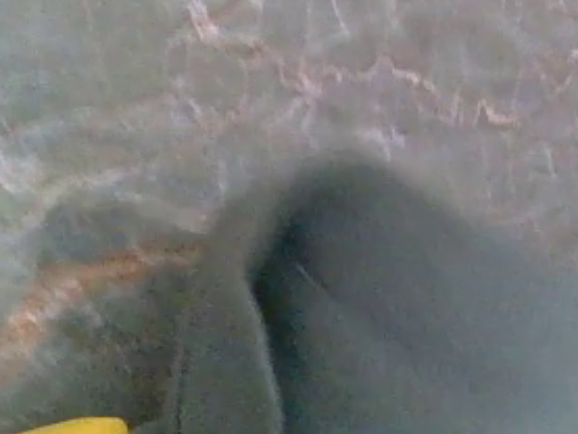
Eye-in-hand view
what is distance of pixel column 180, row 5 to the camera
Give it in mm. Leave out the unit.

168

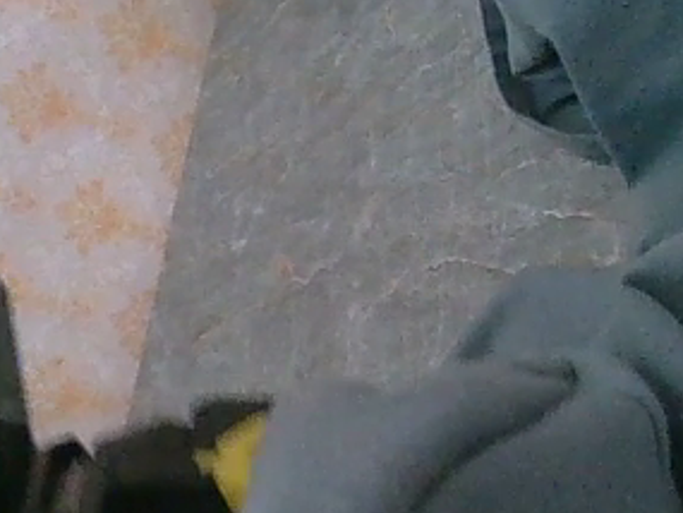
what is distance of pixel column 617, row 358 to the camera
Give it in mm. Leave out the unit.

191

